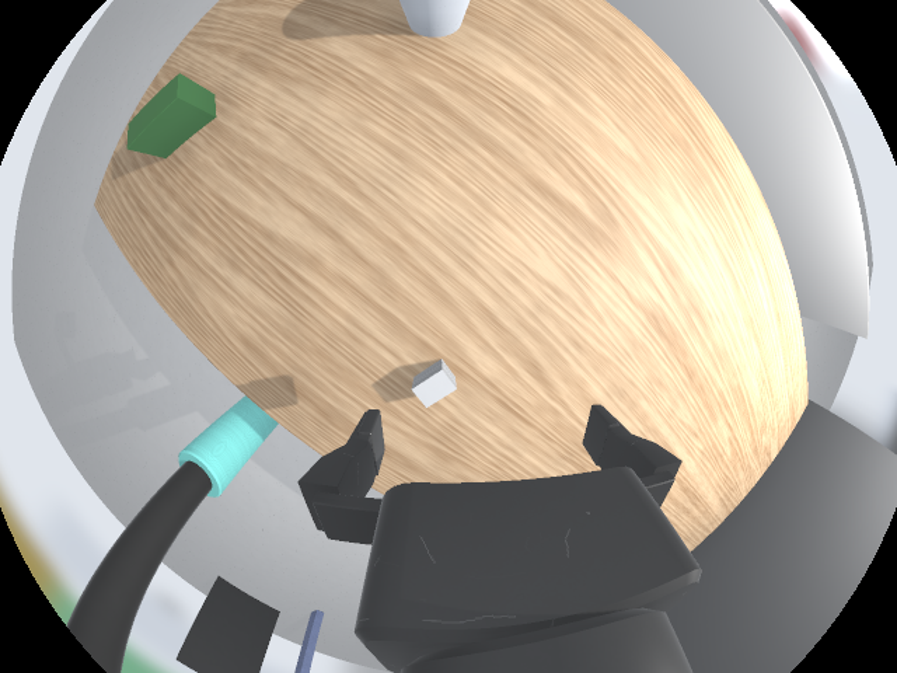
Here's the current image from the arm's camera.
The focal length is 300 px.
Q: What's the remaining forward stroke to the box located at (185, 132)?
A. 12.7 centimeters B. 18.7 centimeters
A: A.
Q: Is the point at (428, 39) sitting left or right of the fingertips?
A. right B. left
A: B.
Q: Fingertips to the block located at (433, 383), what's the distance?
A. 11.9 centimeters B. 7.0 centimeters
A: A.
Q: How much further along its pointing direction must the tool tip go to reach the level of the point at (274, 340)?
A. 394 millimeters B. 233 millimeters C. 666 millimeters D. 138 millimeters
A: D.
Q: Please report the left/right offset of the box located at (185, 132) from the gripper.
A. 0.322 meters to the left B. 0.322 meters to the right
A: A.
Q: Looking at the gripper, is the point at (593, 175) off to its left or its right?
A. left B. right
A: B.
